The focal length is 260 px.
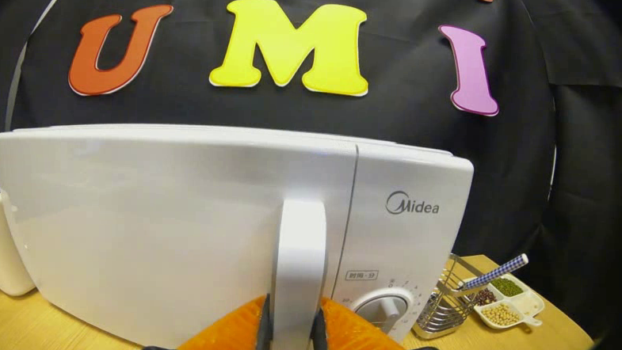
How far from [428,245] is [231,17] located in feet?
2.06

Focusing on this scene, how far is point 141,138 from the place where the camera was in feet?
0.35

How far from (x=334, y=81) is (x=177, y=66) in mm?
352

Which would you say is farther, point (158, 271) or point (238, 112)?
point (238, 112)

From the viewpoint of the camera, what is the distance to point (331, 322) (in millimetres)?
107

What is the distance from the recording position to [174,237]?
0.12 metres

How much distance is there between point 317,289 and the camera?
0.342 feet

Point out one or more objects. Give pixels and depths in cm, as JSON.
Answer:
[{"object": "microwave", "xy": [176, 235], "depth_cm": 12.0}]

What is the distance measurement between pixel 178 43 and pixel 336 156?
0.57 metres

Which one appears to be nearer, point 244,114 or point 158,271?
point 158,271

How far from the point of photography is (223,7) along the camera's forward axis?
1.495ft

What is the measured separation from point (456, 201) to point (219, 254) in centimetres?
13.4

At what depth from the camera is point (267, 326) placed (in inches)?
4.02

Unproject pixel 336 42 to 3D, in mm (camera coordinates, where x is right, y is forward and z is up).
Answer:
(61, 499, 340)

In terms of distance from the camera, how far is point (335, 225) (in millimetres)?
124

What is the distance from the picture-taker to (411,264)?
0.13 metres

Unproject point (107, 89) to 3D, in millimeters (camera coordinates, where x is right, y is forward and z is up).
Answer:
(-475, 423, 238)
